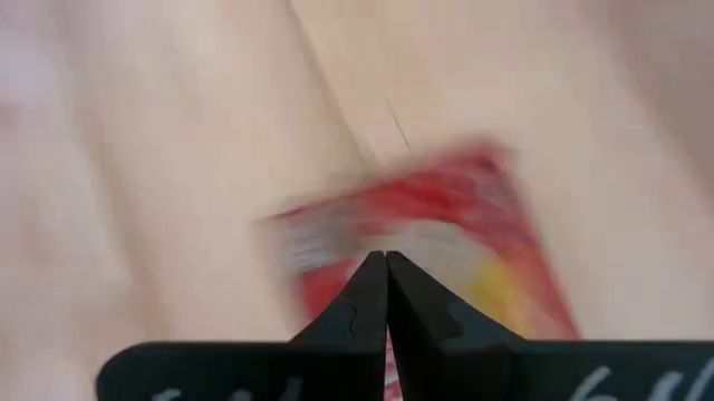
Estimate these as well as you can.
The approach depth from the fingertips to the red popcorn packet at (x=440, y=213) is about 4cm.
